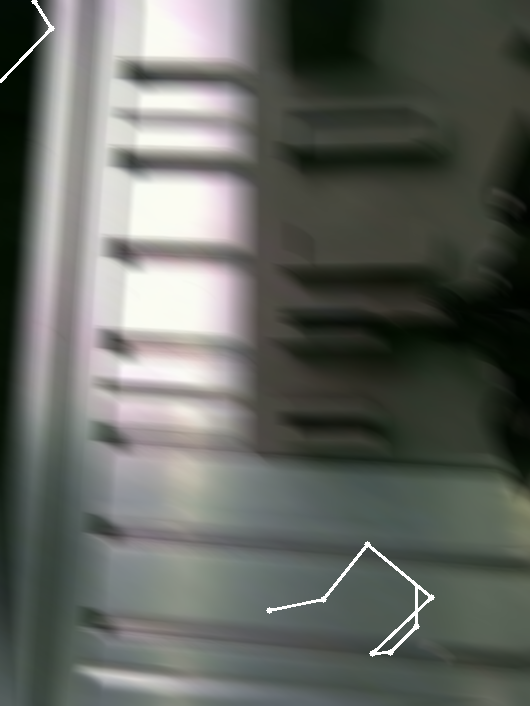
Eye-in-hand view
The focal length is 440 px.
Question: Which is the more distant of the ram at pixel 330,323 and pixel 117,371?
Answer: pixel 117,371

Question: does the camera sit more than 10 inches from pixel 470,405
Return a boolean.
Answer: False

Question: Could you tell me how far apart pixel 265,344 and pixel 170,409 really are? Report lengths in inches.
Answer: 1.9

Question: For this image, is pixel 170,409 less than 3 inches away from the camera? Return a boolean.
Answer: False

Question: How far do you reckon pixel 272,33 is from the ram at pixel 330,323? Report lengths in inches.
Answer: 5.1

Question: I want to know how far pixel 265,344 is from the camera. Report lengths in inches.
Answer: 7.0

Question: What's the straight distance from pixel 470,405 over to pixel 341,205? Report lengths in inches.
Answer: 3.8

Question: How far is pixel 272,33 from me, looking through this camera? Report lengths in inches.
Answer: 7.2

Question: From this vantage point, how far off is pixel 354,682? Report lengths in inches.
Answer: 6.9

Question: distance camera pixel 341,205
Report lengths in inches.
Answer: 7.0

